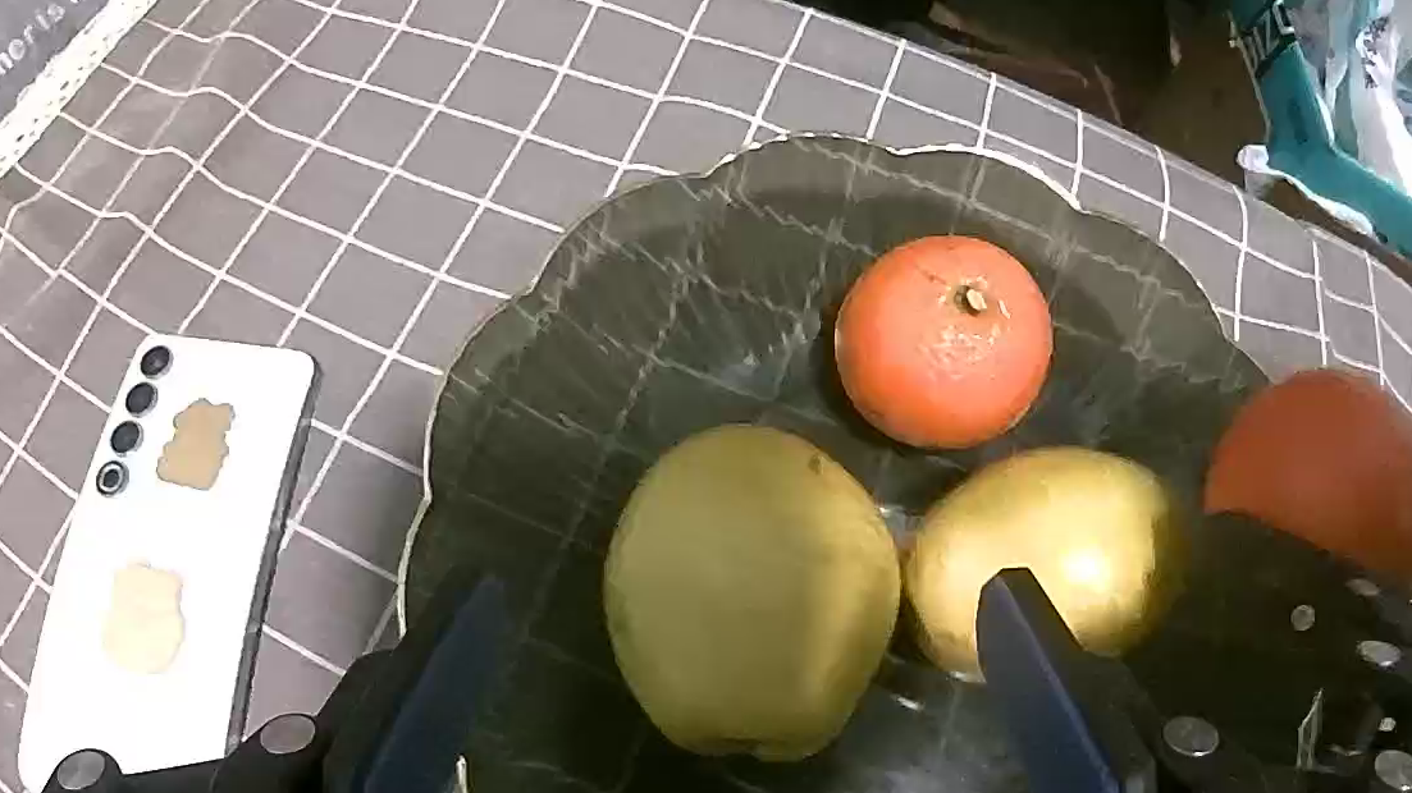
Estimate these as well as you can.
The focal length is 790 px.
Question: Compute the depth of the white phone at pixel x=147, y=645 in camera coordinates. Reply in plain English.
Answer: Estimated at 16.6 centimetres.

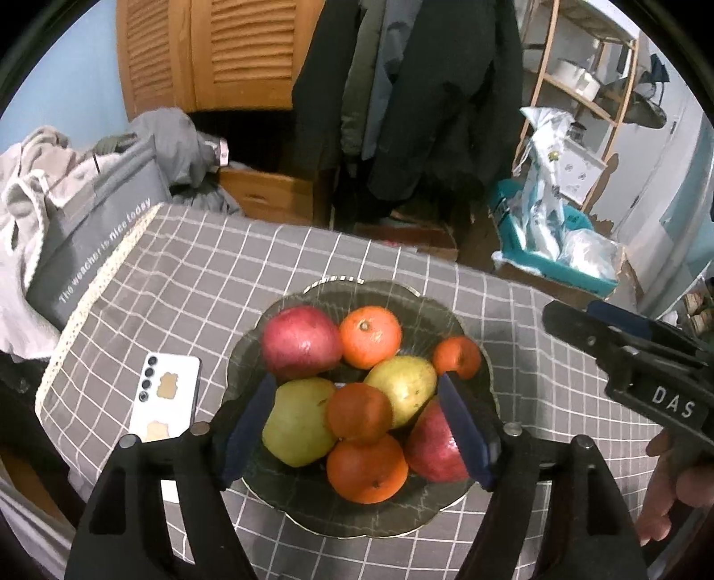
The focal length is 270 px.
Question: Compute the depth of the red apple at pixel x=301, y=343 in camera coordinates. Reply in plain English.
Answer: Estimated at 21.4 centimetres.

